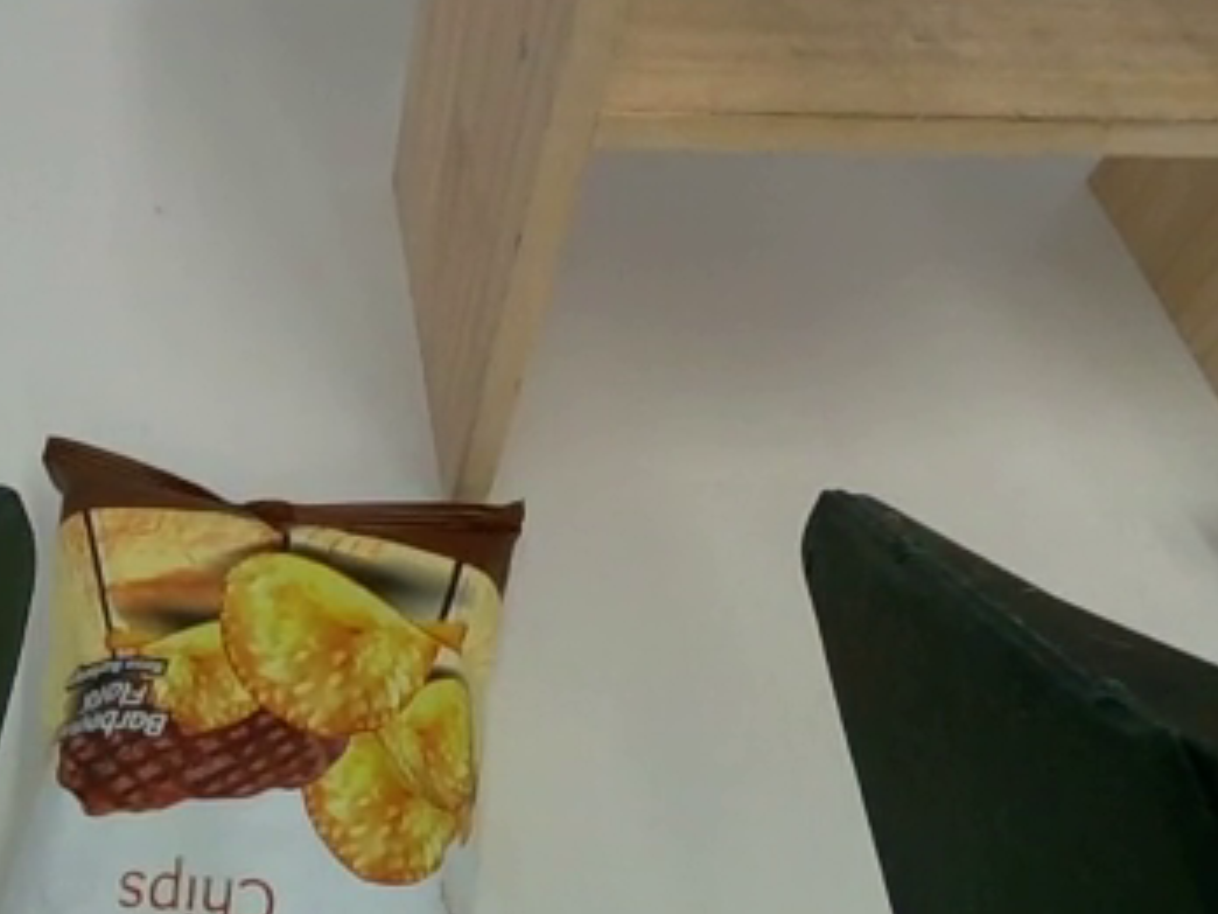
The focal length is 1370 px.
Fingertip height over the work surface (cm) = 33.6
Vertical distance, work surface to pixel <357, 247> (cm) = 0.0
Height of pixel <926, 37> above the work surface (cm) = 21.4
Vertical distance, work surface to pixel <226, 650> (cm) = 7.9
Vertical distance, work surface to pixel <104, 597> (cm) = 7.3
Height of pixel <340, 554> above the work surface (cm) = 7.0
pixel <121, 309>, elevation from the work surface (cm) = 0.0
